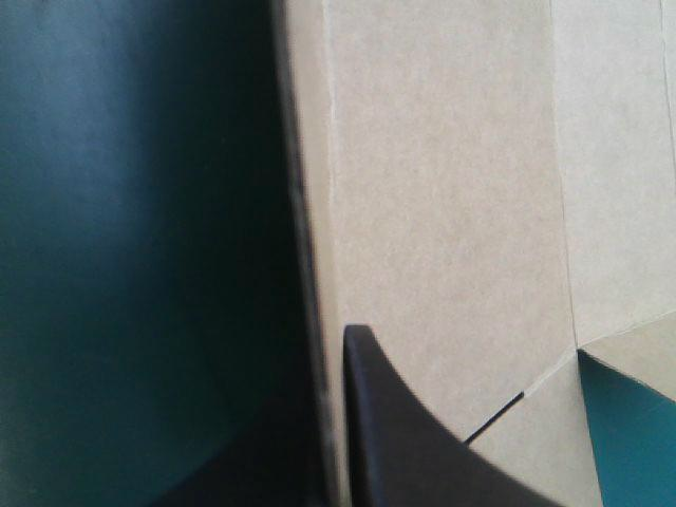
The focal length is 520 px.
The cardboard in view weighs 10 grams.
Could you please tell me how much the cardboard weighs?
The cardboard weighs 10 grams.
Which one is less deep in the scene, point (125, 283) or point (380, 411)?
Point (380, 411) sits closer.
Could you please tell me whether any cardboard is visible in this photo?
Yes, there is.
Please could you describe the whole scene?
A piece of light brown cardboard with creases and a slit fills much of the right side of the view. A dark teal surface lies to the left, with a brighter patch of teal at the lower right. A dark, blurry pointed shape, likely part of the gripper, reaches up from the bottom edge.
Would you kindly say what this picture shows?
It shows a close-up of folded brown cardboard on a teal surface, with a dark pointed shape at the bottom edge.
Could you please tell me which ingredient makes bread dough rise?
Yeast.
